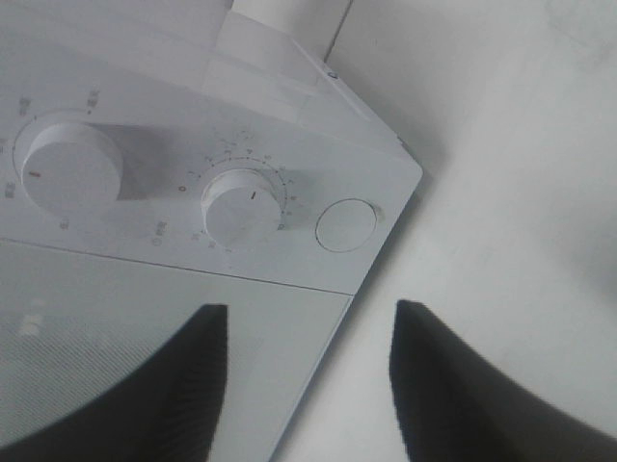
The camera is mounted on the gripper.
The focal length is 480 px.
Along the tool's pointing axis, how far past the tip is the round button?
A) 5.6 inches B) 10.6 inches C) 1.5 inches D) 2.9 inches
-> A
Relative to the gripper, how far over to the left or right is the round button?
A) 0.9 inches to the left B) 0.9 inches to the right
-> B
